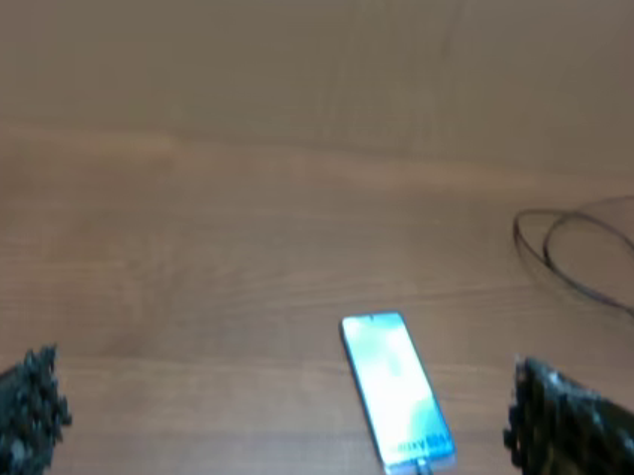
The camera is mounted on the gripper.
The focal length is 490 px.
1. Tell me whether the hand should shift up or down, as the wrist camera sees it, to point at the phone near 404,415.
down
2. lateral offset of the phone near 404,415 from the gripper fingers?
right: 11.1 centimeters
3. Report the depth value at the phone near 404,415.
47.3 centimeters
